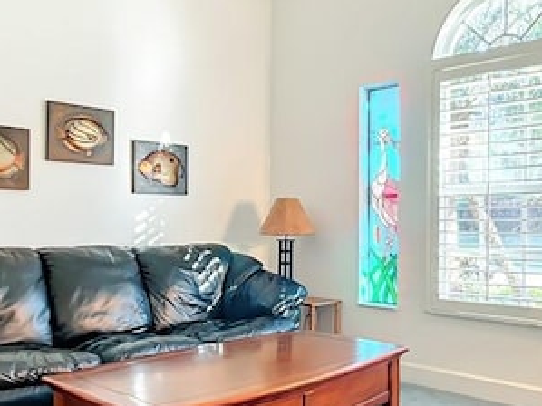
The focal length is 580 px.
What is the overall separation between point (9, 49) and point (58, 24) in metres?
0.37

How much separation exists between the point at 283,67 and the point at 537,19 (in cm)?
224

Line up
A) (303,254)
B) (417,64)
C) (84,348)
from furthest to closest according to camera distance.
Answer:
(303,254) → (417,64) → (84,348)

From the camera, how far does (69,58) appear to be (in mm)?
4061

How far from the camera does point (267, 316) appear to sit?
3.84 metres

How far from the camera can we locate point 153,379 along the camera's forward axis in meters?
2.29

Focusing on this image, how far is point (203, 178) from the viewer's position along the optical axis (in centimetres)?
475

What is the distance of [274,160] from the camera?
5131 millimetres

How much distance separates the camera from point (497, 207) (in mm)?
3550

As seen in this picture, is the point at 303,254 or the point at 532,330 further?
the point at 303,254

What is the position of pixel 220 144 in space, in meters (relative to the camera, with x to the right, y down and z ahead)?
(-0.39, -0.48, 4.87)

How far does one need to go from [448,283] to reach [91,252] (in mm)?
2321

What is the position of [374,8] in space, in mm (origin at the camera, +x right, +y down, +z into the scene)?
(796, -1472, 4330)

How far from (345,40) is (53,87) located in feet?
6.92

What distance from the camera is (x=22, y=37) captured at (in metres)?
3.86

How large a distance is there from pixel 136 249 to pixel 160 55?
4.85ft

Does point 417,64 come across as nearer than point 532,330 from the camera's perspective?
No

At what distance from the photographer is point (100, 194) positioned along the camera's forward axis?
13.8 feet

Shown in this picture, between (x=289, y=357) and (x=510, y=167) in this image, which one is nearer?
(x=289, y=357)

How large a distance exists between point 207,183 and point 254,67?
1.13 metres

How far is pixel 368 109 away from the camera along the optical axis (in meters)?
4.47

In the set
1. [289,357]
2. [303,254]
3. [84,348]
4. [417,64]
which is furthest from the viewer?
[303,254]

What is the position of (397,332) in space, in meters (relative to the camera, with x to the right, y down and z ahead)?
(0.93, 0.94, 4.10)
